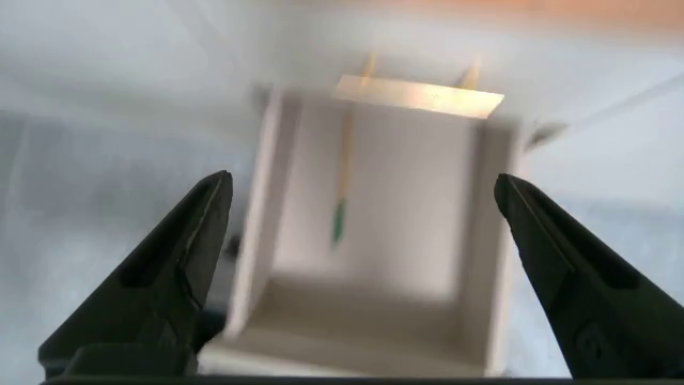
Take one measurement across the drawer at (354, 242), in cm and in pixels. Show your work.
Actual span ≈ 33.5 cm
Edges: (245, 232), (510, 258)
Span in pixels = √((510 - 245)² + (258 - 232)²) = 266 px
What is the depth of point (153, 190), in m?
0.961
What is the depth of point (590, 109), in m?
0.370
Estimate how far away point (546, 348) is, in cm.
92.6
